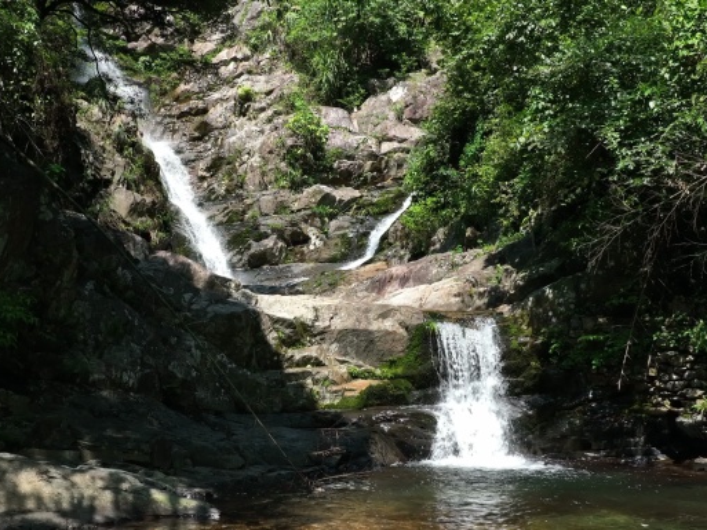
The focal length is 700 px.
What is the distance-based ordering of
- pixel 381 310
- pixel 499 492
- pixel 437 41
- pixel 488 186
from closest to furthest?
pixel 499 492 → pixel 381 310 → pixel 488 186 → pixel 437 41

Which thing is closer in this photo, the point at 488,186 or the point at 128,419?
the point at 128,419

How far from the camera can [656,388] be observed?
1130cm

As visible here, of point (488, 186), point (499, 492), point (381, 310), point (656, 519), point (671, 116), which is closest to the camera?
point (656, 519)

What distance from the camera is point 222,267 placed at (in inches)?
814

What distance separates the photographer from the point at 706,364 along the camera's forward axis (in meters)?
11.0

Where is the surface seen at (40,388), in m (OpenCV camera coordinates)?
(-3.95, 1.57, 8.67)

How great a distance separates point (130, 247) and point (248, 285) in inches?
252

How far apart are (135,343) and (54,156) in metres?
4.58

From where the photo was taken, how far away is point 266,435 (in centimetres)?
985

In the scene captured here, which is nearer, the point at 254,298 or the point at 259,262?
the point at 254,298

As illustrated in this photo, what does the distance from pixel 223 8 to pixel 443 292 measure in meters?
7.56

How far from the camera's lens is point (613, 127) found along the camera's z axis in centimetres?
1113

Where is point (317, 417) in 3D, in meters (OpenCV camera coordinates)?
(-0.56, 2.36, 10.81)

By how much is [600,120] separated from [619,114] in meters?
0.38

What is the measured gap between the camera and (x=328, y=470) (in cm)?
931

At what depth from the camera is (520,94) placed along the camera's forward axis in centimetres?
1525

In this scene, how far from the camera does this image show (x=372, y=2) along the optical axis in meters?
28.9

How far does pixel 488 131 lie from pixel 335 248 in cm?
563

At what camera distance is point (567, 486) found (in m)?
8.79

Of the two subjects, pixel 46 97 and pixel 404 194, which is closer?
pixel 46 97

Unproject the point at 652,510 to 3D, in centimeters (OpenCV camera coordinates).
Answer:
(317, 261, 761)

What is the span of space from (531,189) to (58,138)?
30.6 ft
